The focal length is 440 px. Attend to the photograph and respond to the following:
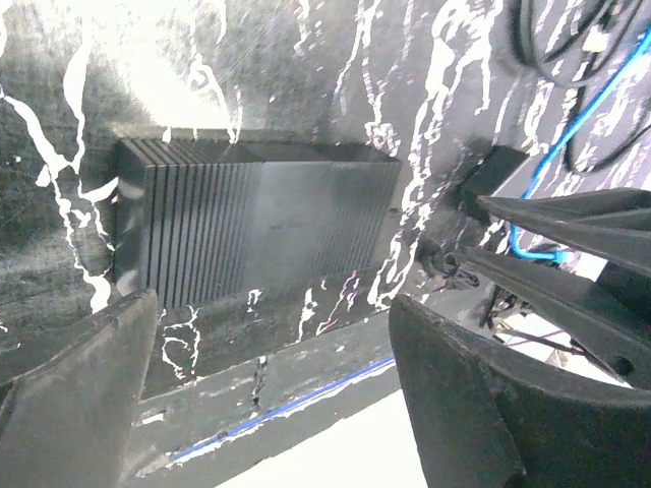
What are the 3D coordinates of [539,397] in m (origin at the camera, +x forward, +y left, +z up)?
(0.069, -0.032, -0.023)

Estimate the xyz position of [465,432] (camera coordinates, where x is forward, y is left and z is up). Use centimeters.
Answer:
(9.4, -2.9, -3.9)

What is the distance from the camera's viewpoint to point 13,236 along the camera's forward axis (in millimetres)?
151

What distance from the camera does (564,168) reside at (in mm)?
452

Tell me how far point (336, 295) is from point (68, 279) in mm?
175

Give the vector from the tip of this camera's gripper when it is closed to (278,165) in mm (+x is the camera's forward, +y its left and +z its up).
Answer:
(35, 1, 52)

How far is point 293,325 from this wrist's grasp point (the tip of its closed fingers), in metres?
0.145

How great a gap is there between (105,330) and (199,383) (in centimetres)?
17.2

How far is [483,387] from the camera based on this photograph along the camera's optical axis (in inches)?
3.40

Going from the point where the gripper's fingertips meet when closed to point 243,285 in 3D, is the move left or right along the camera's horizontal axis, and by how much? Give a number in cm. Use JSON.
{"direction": "left", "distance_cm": 2.0}

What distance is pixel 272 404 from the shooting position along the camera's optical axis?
0.322 metres

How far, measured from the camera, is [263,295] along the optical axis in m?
0.257

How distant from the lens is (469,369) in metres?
0.092

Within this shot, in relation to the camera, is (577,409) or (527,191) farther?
(527,191)

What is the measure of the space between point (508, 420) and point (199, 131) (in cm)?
15.4

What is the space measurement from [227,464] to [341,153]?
0.243 metres

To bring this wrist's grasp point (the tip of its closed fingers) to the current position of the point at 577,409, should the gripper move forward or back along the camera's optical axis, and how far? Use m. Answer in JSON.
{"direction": "back", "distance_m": 0.087}

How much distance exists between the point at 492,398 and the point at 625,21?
0.416 meters

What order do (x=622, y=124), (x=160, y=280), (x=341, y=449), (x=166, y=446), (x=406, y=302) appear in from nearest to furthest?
(x=406, y=302)
(x=160, y=280)
(x=166, y=446)
(x=341, y=449)
(x=622, y=124)

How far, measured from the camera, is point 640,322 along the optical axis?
205mm

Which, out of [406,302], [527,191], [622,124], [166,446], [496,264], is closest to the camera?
[406,302]

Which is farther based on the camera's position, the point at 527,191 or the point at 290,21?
the point at 527,191

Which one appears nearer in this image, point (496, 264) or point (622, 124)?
point (496, 264)

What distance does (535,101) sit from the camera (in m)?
0.350

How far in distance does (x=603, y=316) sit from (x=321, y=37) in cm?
17.1

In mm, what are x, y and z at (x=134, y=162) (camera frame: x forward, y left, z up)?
(155, 70, 30)

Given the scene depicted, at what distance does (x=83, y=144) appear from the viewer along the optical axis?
153 mm
